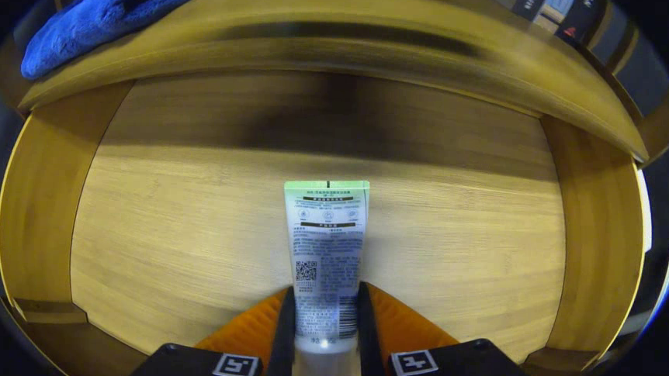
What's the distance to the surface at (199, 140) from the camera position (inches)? Its depth is about 8.1 inches.
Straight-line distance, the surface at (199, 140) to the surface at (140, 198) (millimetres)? approx 84 millimetres
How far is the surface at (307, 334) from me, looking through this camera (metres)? Approximately 0.120 metres.
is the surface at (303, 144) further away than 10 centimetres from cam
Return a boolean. true
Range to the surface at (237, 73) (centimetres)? About 22.8 centimetres from the camera.
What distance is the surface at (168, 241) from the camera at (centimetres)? Maybe 17.2 centimetres.
